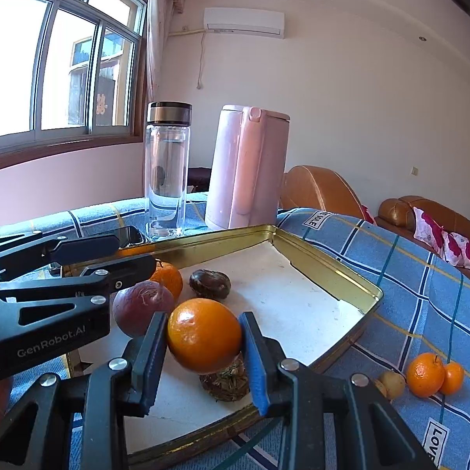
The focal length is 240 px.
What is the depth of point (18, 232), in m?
0.31
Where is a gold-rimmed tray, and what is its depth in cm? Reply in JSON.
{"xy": [329, 269], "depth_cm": 26.7}
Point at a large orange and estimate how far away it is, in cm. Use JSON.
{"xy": [205, 335], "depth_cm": 9.4}
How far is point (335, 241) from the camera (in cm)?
36.3
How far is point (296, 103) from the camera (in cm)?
187.2
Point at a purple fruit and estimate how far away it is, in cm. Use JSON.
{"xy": [140, 308], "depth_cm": 17.0}
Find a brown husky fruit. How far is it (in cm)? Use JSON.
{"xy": [224, 380], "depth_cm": 14.6}
